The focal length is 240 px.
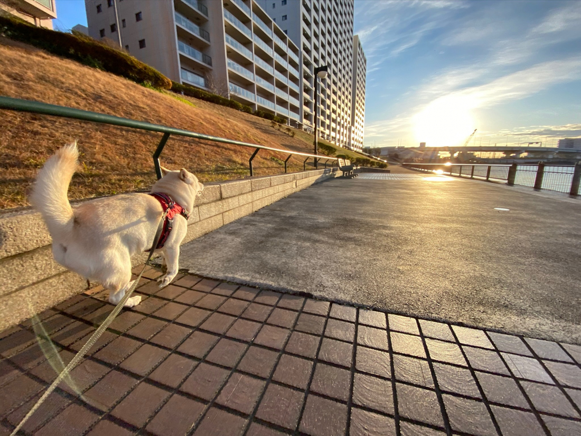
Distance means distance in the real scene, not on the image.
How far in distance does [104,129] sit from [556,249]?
811 cm

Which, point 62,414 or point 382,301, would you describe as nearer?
point 62,414

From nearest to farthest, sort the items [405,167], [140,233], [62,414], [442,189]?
[62,414]
[140,233]
[442,189]
[405,167]

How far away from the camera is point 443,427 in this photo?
42.4 inches

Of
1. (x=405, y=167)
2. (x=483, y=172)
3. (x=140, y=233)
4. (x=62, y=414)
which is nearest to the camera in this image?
(x=62, y=414)

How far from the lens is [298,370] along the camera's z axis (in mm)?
1357

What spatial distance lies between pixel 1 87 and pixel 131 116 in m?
2.33

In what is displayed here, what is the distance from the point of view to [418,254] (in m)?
2.88

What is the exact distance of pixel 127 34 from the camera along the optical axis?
92.4ft

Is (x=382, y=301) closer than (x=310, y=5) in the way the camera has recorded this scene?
Yes

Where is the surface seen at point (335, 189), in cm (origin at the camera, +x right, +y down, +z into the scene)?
(160, -100, 845)

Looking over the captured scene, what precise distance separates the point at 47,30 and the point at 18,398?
16.8 meters

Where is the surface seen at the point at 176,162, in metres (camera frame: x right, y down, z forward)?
(-2.43, -1.19, 5.05)

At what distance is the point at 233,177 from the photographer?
5.21 metres

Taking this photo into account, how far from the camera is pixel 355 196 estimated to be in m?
7.04

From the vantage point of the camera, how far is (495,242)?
3250 mm

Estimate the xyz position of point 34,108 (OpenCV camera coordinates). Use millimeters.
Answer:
(-1712, -733, 1575)

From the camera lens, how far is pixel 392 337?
157 cm

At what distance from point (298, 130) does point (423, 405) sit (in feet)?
122

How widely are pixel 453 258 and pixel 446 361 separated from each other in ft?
5.66

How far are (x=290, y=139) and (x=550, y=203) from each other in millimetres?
19574

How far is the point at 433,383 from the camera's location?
1273 mm

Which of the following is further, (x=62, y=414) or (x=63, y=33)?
(x=63, y=33)
